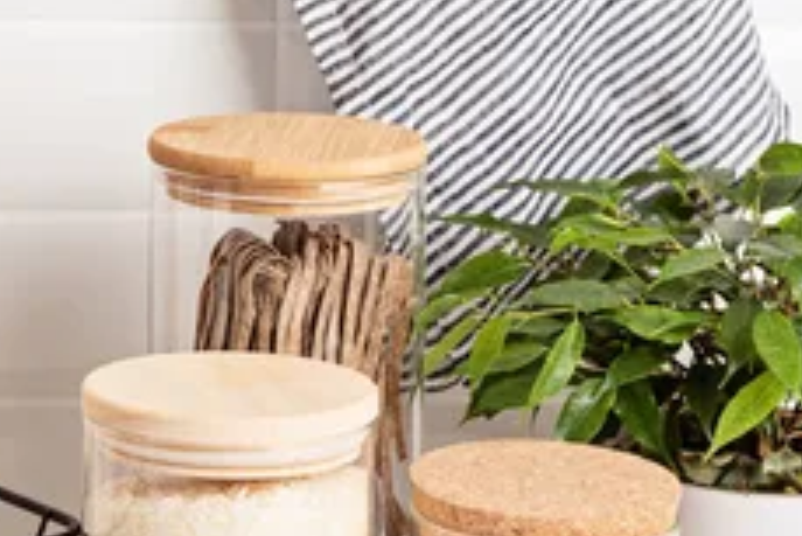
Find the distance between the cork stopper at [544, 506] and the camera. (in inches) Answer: 52.4 in
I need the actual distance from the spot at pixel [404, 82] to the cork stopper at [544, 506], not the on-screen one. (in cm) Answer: 28.1 cm
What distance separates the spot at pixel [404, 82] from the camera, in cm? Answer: 156.1 cm
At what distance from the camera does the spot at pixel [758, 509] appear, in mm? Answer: 1418 mm
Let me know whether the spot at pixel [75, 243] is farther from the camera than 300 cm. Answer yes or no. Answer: no
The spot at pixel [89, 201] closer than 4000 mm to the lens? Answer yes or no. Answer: yes
